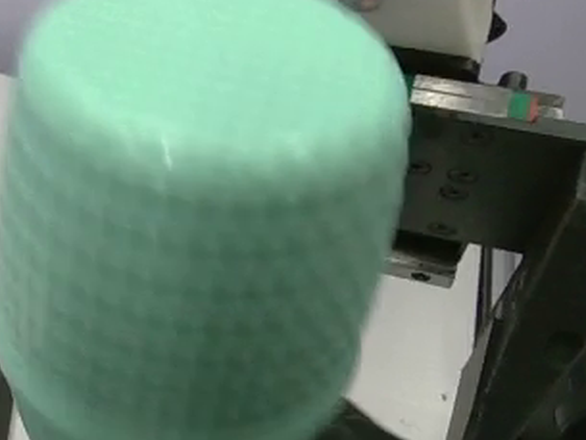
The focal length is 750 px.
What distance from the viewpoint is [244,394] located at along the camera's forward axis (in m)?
0.09

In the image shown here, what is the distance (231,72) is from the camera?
74 mm

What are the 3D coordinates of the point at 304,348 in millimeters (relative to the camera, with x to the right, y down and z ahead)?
(1, 14, 85)

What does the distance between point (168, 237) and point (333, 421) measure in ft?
0.17

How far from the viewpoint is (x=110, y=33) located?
75mm

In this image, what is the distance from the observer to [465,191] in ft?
0.60

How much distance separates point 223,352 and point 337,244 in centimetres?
1.7

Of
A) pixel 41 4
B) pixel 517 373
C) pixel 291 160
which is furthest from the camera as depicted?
pixel 41 4

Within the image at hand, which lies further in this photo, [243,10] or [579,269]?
[579,269]

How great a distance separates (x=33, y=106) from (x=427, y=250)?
0.18m

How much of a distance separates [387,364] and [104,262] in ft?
1.72

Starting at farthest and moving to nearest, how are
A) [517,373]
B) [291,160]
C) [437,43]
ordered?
1. [517,373]
2. [437,43]
3. [291,160]

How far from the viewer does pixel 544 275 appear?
0.17 metres

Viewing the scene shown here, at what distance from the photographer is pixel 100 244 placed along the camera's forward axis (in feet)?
0.23

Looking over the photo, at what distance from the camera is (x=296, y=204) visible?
0.07 metres

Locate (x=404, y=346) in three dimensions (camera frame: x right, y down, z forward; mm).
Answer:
(85, 99, 593)

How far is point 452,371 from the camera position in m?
0.58

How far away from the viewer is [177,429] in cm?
8.6

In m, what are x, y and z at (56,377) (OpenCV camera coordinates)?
(-0.028, 0.018, 0.085)

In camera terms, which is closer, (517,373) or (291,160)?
(291,160)

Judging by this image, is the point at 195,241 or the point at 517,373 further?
the point at 517,373

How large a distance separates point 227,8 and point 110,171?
25 millimetres
